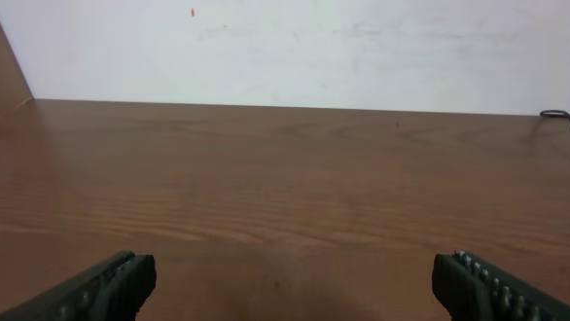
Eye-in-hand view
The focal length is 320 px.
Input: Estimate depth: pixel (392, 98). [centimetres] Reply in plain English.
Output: 59.0 centimetres or so.
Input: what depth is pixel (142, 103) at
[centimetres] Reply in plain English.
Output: The camera is 63.6 centimetres from pixel (142, 103).
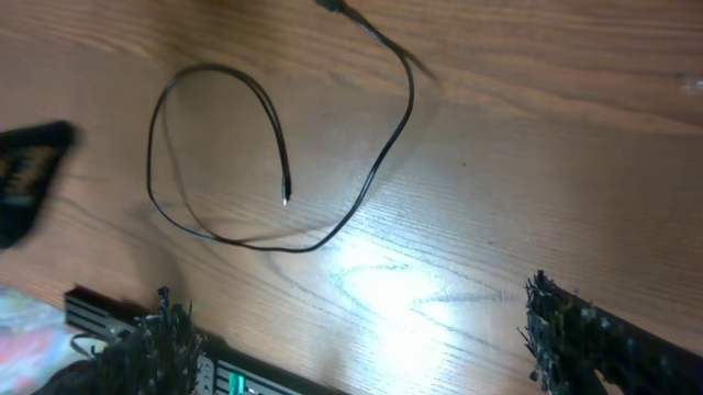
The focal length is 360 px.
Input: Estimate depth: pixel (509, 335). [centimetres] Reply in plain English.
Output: 38.0 centimetres or so.
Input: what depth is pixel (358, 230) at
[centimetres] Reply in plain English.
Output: The camera is 40.8 centimetres from pixel (358, 230).
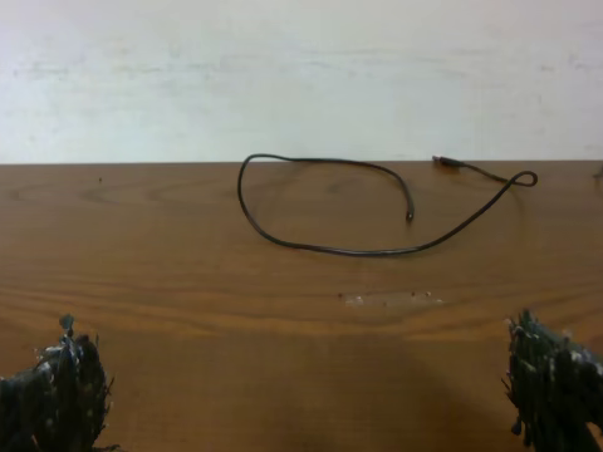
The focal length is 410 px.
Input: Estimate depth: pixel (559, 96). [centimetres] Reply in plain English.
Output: 54.3 centimetres or so.
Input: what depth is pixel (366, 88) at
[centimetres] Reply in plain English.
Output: The camera is 55.0 centimetres from pixel (366, 88).
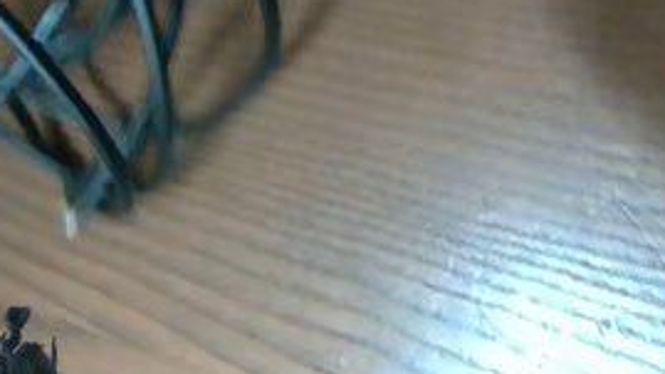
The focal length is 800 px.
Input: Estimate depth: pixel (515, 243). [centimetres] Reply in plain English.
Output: 18.9 centimetres or so.
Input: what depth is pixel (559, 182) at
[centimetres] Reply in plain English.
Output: The camera is 18.2 centimetres from pixel (559, 182).
